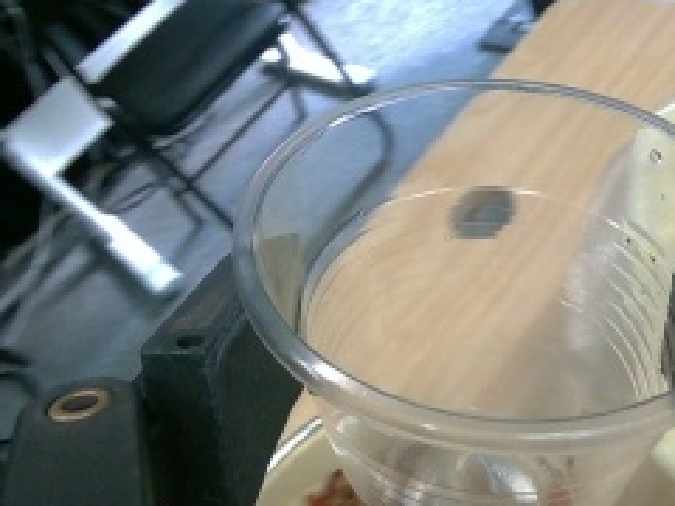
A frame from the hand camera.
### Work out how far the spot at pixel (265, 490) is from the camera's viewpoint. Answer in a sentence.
The camera sees the spot at pixel (265, 490) at a depth of 23.6 cm.

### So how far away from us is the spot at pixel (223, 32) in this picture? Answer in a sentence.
From where the picture was taken, the spot at pixel (223, 32) is about 126.3 cm away.

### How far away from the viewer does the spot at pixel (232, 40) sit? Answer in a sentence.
The distance from the camera to the spot at pixel (232, 40) is 122.9 cm.

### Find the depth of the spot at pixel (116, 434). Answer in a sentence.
From the viewpoint of this photo, the spot at pixel (116, 434) is 6.8 cm away.

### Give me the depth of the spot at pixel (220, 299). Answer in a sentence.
The camera's distance to the spot at pixel (220, 299) comes out to 8.5 cm.

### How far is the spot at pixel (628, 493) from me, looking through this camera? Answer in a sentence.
The range from the camera to the spot at pixel (628, 493) is 27.7 cm.

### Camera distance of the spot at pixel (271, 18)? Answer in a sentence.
The spot at pixel (271, 18) lies at roughly 124.7 cm from the camera.

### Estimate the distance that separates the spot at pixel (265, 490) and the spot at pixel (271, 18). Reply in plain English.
Straight-line distance, the spot at pixel (265, 490) to the spot at pixel (271, 18): 115.7 cm.

